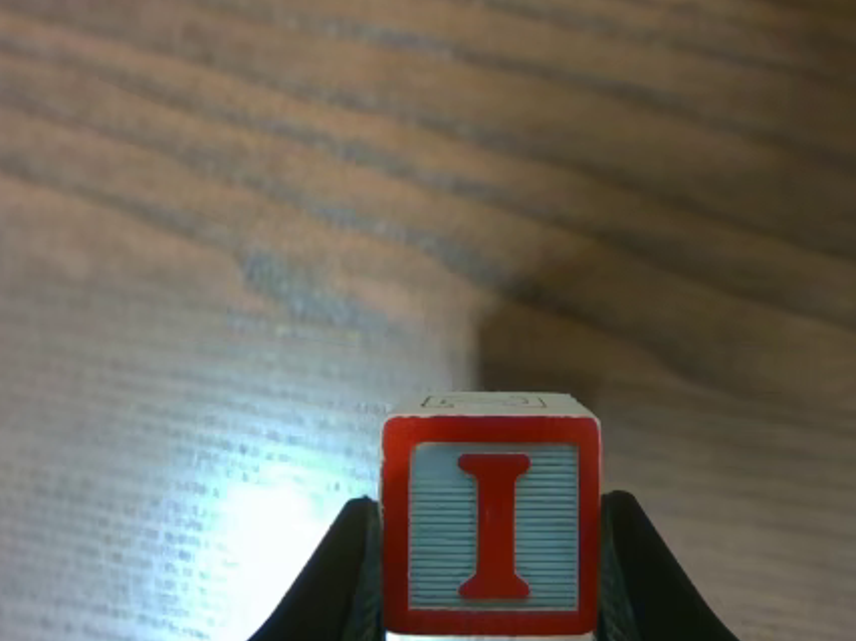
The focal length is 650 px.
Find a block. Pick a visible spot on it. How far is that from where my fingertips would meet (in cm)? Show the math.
Where the fingertips would meet: pixel (477, 550), depth ≈ 9.5 cm
Block: pixel (491, 455), depth ≈ 8.3 cm
Ahead = object depth − fingertip depth = 8.3 − 9.5 = -1.2 cm
Right of the fingertips ≈ 0.2 cm
Down from the fingertips ≈ -1.6 cm
Straight-line distance = √(ahead² + right² + down²) = √((-1.2)² + 0.2² + (-1.6)²) = 2.0 cm
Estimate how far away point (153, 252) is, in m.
0.144
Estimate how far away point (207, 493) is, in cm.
14.5
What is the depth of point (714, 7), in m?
0.136
